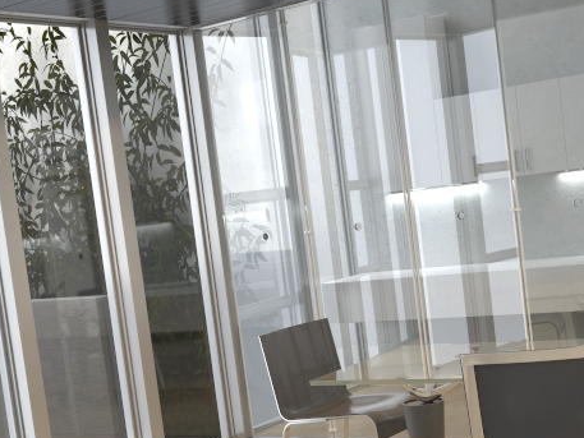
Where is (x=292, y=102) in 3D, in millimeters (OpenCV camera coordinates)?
(-3, -699, 6945)

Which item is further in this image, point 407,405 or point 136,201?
point 136,201

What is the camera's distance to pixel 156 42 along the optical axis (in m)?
7.18

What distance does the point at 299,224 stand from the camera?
6984 mm

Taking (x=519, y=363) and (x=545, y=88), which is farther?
(x=545, y=88)

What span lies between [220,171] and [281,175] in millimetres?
502

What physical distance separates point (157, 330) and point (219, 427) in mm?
871

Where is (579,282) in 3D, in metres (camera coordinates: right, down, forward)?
(1.53, 0.34, 6.10)

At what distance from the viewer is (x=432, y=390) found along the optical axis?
4.75 meters

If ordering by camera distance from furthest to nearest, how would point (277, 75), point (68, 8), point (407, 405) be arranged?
point (277, 75)
point (68, 8)
point (407, 405)

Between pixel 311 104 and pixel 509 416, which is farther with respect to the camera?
pixel 311 104

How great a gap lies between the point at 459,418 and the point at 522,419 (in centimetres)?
262

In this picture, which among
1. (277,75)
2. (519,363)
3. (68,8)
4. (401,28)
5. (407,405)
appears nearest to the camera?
(519,363)

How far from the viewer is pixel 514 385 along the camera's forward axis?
13.0 feet

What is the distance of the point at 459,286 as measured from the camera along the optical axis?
6.48 metres

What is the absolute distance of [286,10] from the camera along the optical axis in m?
6.91

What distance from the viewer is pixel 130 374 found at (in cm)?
662

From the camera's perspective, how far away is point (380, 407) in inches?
207

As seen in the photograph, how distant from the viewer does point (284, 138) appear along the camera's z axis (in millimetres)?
6999

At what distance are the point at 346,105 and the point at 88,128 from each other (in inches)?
59.7

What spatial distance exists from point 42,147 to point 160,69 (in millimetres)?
1212

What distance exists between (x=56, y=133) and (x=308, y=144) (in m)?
1.52

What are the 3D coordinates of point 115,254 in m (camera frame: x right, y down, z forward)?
(-1.03, 0.21, 6.60)
